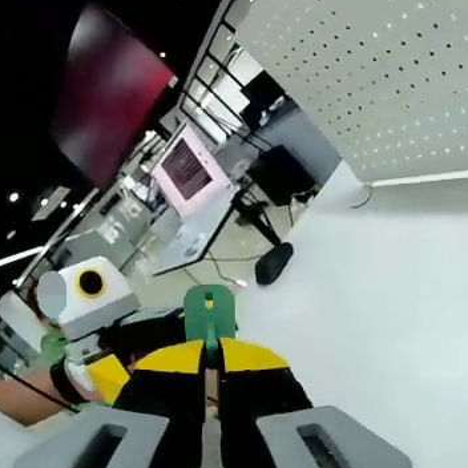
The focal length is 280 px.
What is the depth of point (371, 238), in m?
0.38
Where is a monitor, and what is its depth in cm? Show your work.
Location: (190, 178)
Opposite edges: (167, 146), (206, 201)
Span in pixels = √((206 − 167)² + (201 − 146)²) = 67 px
Real span ≈ 22.0 cm
Depth = focal length × real span ÷ span in pixels = 280 × 22.0 ÷ 67 = 91.9 cm
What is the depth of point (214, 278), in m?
2.95
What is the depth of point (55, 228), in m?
5.58
